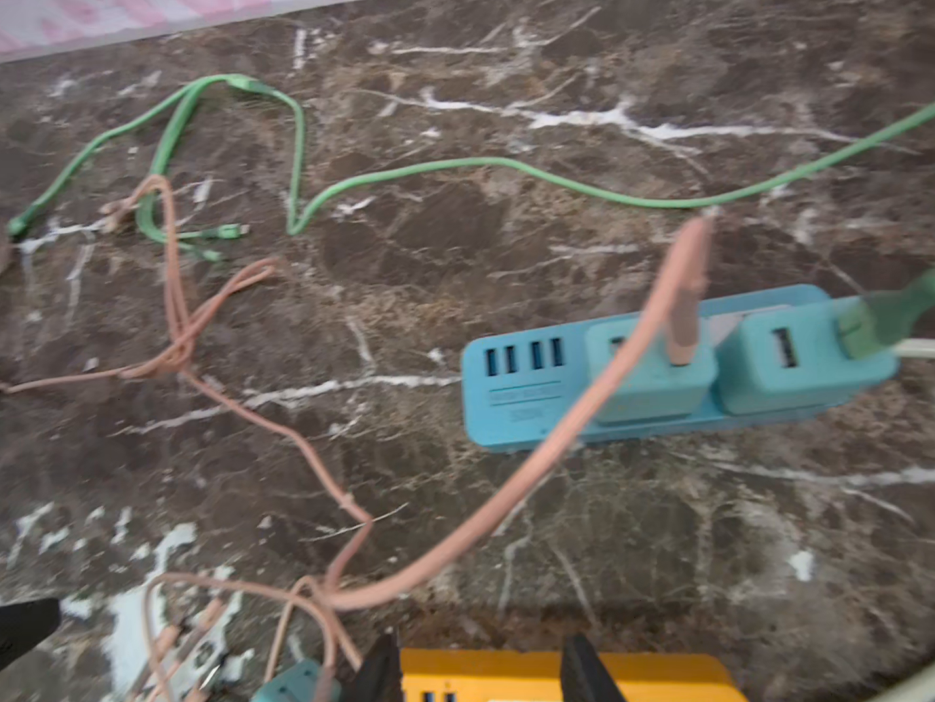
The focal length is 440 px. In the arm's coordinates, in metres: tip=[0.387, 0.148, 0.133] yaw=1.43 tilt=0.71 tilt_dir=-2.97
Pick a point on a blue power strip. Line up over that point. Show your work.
Blue power strip: at (532, 385)
Going straight down, the gripper lands at: (546, 525)
Gap right in the picture ≈ -0.001 m
Gap up in the picture ≈ 0.060 m
Picture right, in the arm's axes = (cos(yaw), sin(yaw)) = (cos(1.43), sin(1.43)) = (0.140, 0.990)
Picture up, in the arm's axes = (-sin(yaw), cos(yaw)) = (-0.990, 0.140)
Move = gap right * picture right + gap up * picture up = -0.001 * (0.140, 0.990) + 0.060 * (-0.990, 0.140) = (-0.060, 0.007) m
New position = tip + move = (0.387, 0.148) + (-0.060, 0.007) = (0.327, 0.155) m
Distance to move = sqrt((-0.060)^2 + 0.007^2) = 0.060 m
Lined up before the move (within 0.02 m)? 0.060 >= 0.02, so no
